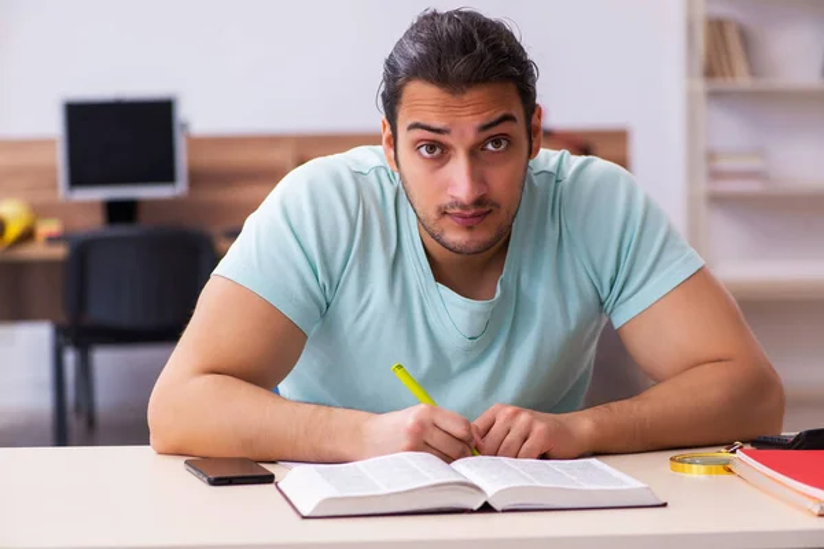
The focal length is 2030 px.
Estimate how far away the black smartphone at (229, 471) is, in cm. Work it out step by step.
Opposite edges: (188, 471), (272, 473)
True span across the line of sight ≈ 6.9 cm
Span in the image = sqrt((272 - 188)^2 + (473 - 471)^2) = 84 px
Distance = focal length * true span / span in the image = 2030 * 6.9 / 84 = 166.8 cm
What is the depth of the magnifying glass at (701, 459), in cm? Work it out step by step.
Opposite edges: (669, 459), (742, 445)
True span across the line of sight ≈ 6.2 cm
Span in the image = sqrt((742 - 669)^2 + (459 - 445)^2) = 74 px
Distance = focal length * true span / span in the image = 2030 * 6.2 / 74 = 170.1 cm
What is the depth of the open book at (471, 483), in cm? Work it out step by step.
Opposite edges: (276, 488), (630, 476)
True span across the line of sight ≈ 26.9 cm
Span in the image = sqrt((630 - 276)^2 + (488 - 476)^2) = 354 px
Distance = focal length * true span / span in the image = 2030 * 26.9 / 354 = 154.3 cm
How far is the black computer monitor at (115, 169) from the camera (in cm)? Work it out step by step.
Opposite edges: (58, 163), (186, 163)
True span across the line of sight ≈ 29.7 cm
Span in the image = 186 - 58 = 128 px
Distance = focal length * true span / span in the image = 2030 * 29.7 / 128 = 471.0 cm
